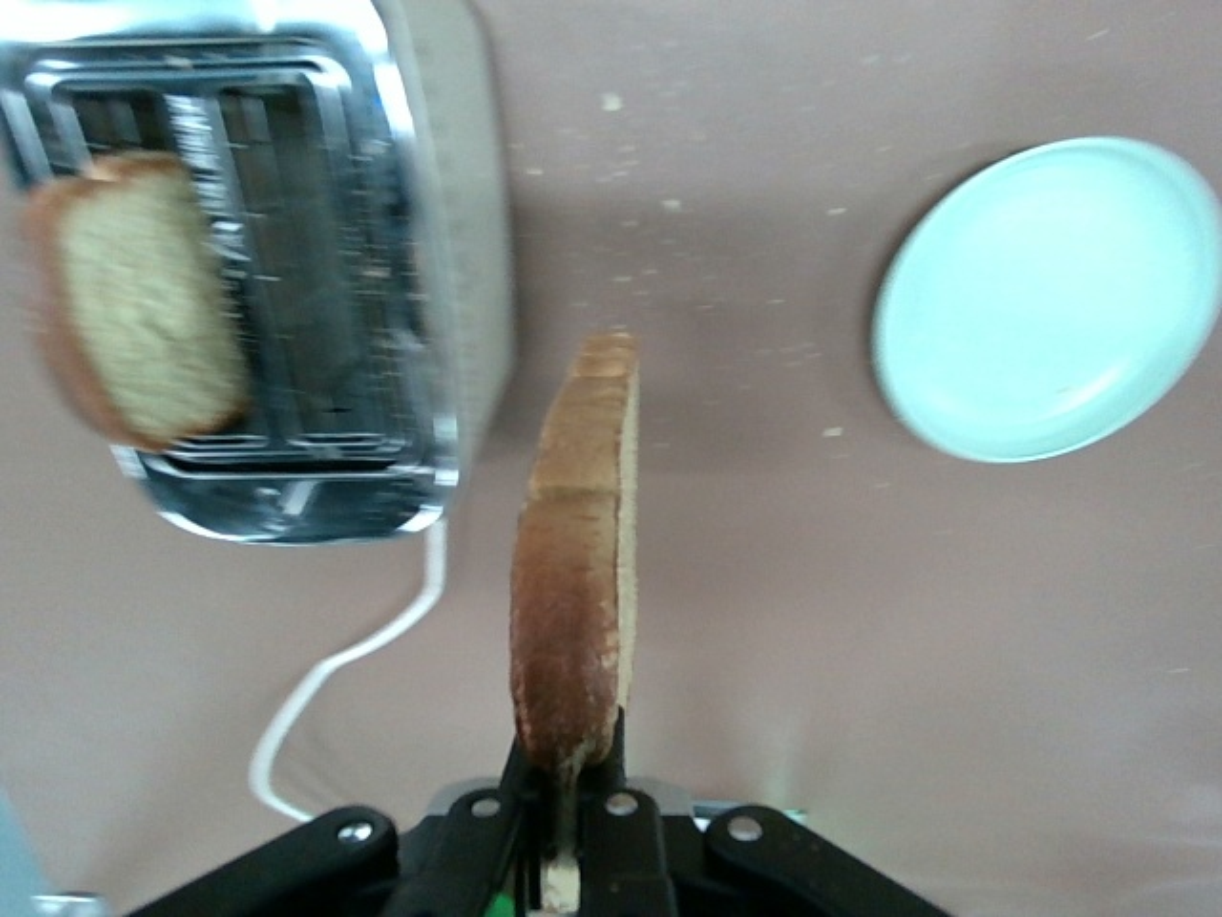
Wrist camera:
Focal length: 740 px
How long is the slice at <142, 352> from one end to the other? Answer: 0.102 m
